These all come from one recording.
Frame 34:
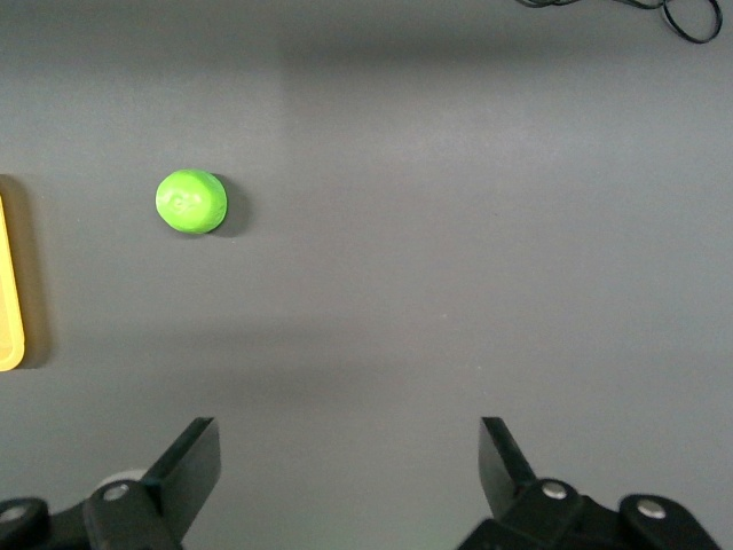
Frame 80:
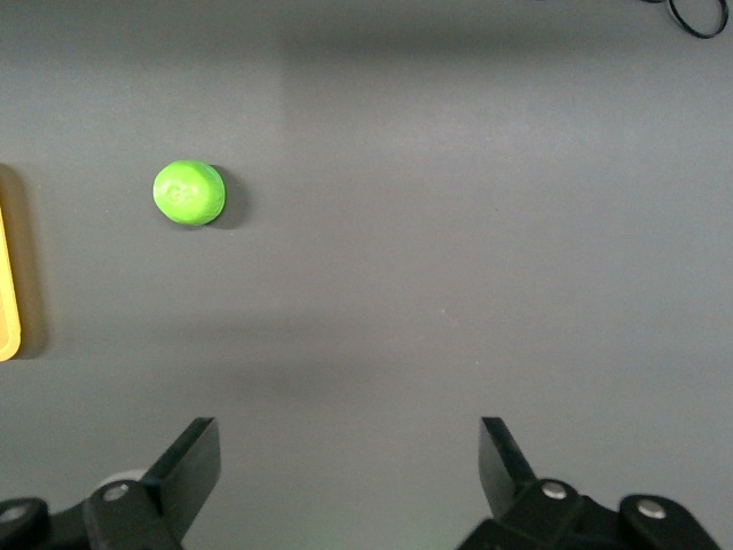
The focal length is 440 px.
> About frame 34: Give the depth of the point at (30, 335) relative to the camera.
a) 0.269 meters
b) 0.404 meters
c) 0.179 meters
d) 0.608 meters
d) 0.608 meters
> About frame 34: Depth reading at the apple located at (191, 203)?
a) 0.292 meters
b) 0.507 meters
b) 0.507 meters
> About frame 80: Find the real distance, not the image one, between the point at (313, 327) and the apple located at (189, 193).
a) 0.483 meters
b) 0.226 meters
b) 0.226 meters
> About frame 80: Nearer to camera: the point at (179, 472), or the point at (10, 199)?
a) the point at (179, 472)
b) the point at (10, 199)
a) the point at (179, 472)
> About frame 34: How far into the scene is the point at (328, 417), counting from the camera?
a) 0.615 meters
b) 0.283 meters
a) 0.615 meters
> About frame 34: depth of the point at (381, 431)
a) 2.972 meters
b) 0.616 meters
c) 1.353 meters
b) 0.616 meters
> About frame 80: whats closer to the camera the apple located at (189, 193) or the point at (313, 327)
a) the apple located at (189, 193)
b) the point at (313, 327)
a) the apple located at (189, 193)
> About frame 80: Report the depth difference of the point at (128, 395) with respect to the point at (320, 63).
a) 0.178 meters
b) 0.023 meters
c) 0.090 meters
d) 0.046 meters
c) 0.090 meters
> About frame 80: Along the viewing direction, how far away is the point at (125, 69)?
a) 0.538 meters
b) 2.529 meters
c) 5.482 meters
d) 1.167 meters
a) 0.538 meters
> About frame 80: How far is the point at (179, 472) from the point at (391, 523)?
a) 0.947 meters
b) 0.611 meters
b) 0.611 meters
